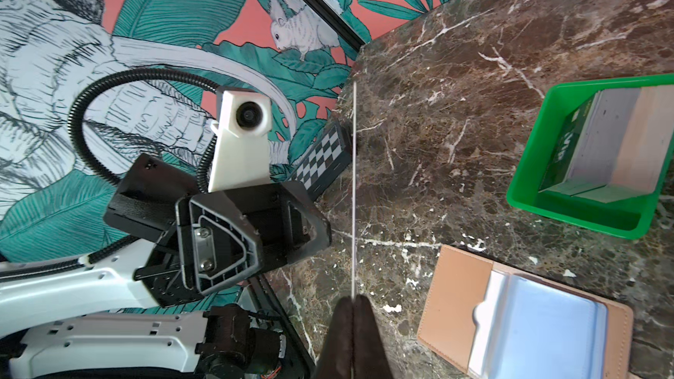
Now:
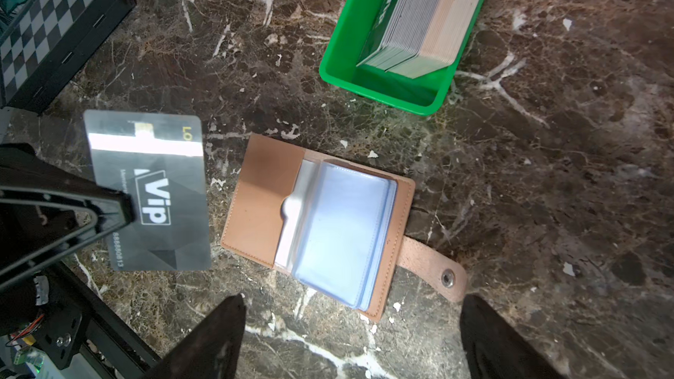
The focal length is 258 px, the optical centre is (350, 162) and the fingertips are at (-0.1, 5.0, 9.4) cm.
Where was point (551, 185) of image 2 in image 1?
out of view
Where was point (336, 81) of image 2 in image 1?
[520, 204]
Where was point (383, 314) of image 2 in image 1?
out of view
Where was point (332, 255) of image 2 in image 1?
[535, 375]
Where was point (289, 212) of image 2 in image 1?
[480, 320]
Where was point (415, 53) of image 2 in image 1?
[605, 183]
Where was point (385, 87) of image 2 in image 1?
[574, 210]
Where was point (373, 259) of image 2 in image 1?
out of view
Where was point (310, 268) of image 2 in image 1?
out of view
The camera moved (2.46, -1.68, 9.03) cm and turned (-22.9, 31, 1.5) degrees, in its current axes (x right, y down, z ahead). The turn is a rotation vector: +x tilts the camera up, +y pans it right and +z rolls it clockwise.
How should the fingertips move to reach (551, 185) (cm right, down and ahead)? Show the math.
In image 1: out of view, so can't triangulate
Depth ≈ 17.4 cm
Right of the camera ≈ 13.6 cm
Down from the camera ≈ 1.4 cm
From the fingertips = (right, down, depth) - fingertips = (13.6, 1.4, 17.4) - (-0.1, 5.0, 9.4) = (13.7, -3.6, 8.0) cm
Would closing now pinch that exact spot? no
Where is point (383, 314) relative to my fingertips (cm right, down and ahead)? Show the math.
In image 1: out of view, so can't triangulate
Depth ≈ 20.0 cm
Right of the camera ≈ 2.6 cm
Down from the camera ≈ 11.0 cm
From the fingertips = (right, down, depth) - fingertips = (2.6, 11.0, 20.0) - (-0.1, 5.0, 9.4) = (2.7, 6.0, 10.6) cm
Would closing now pinch that exact spot? no
